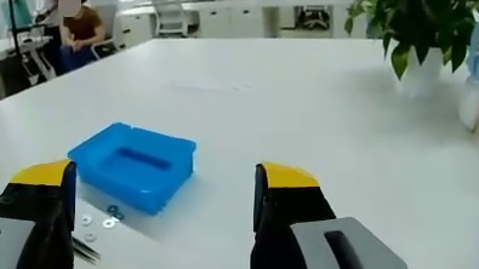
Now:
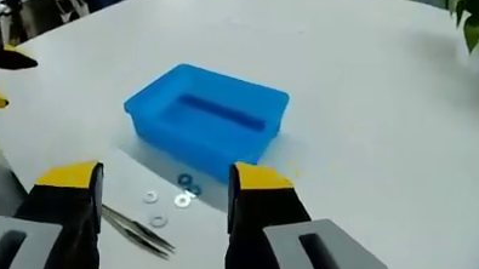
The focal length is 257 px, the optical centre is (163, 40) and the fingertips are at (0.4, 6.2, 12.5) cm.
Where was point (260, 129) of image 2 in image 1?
[168, 169]
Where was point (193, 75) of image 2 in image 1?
[125, 132]
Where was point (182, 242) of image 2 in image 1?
[108, 253]
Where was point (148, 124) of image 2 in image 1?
[88, 169]
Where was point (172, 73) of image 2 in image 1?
[109, 130]
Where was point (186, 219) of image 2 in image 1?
[111, 237]
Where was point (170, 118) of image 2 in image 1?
[107, 165]
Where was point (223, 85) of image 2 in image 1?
[147, 138]
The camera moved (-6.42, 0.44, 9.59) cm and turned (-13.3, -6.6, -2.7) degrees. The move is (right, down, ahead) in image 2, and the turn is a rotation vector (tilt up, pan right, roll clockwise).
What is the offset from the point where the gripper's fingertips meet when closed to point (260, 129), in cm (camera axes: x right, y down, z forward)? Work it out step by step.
Match in image 1: (168, 169)
Lens distortion: too large to triangulate
Estimated depth ≈ 29.3 cm
Right of the camera ≈ 12.1 cm
Down from the camera ≈ 11.1 cm
From the fingertips = (right, down, depth) - fingertips = (12.1, 11.1, 29.3) - (0.4, 6.2, 12.5) = (11.7, 4.9, 16.8) cm
Between the fingers? no
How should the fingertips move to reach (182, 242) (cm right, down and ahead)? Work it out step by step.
Match in image 1: (108, 253)
Lens distortion: too large to triangulate
Estimated depth ≈ 17.8 cm
Right of the camera ≈ 1.7 cm
Down from the camera ≈ 18.2 cm
From the fingertips = (right, down, depth) - fingertips = (1.7, 18.2, 17.8) - (0.4, 6.2, 12.5) = (1.3, 12.0, 5.3) cm
Between the fingers? no
